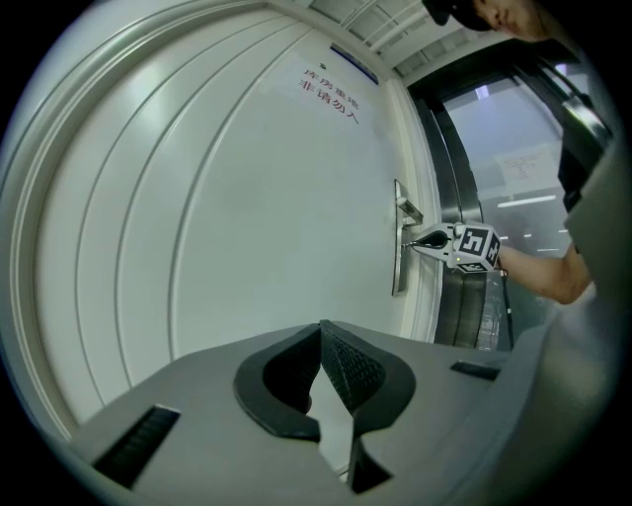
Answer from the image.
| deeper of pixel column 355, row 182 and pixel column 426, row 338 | pixel column 426, row 338 |
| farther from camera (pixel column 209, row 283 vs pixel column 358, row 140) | pixel column 358, row 140 |
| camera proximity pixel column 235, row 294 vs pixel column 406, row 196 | pixel column 235, row 294 |
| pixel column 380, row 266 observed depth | 329 millimetres |
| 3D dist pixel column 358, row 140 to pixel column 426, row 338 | 618 millimetres |
